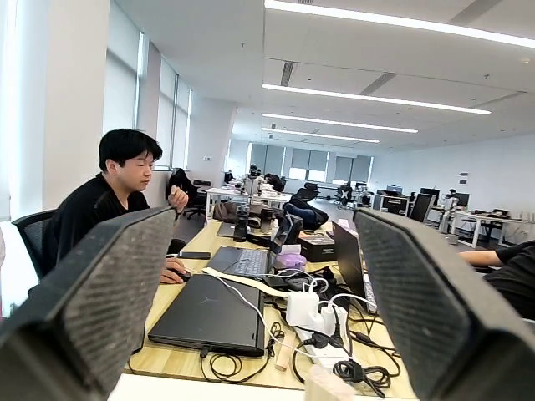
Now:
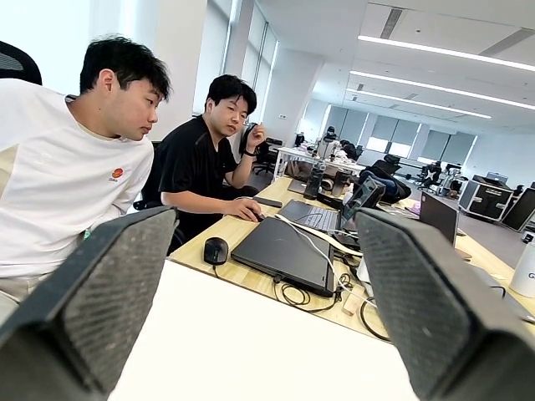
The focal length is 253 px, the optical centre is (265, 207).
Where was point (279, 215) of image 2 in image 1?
[207, 269]
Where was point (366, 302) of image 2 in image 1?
[296, 350]
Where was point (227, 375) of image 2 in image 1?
out of view
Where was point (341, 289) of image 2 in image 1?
[273, 342]
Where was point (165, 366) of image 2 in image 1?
out of view
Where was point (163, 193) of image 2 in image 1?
hidden
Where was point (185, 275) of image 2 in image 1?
hidden
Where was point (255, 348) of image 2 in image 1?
out of view
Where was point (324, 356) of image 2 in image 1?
out of view
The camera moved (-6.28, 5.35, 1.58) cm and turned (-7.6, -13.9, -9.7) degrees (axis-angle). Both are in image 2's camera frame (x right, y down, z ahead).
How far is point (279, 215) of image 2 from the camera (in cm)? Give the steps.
Same point in image 1: (207, 269)
Lens distortion: small
Corrected for the turn = (207, 269) rotated by (7.6, 13.9, 9.7) degrees = (263, 228)
Disparity in x = 263 - 279 = -16 px
Pixels from centre = 263 - 265 = -2 px
Depth = (focal length · move right - pixels from centre · move ahead) / disparity = (253 · (-6.28) - (-2) · 1.58) / (-16) = (-1588.84 - (-3.16)) / (-16) = -1585.68 / (-16) = 99.1 cm
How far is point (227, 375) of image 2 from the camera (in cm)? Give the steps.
Same point in image 1: out of view, so can't triangulate
Depth ≈ 35.6 cm
